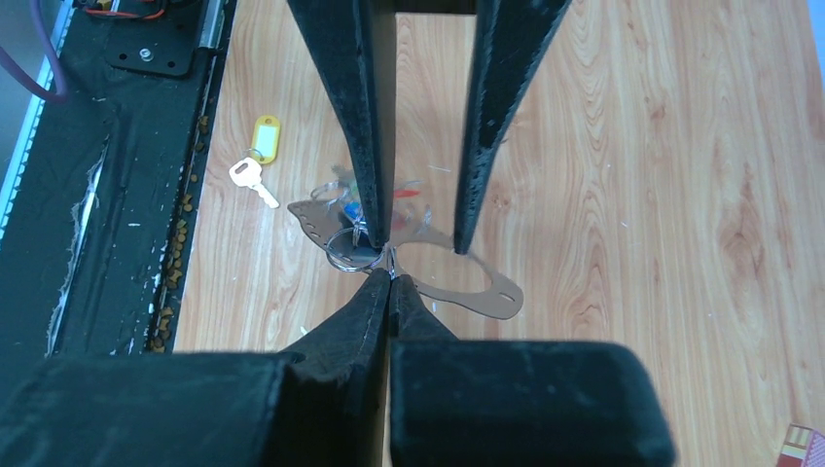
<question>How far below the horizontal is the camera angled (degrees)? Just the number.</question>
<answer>73</answer>
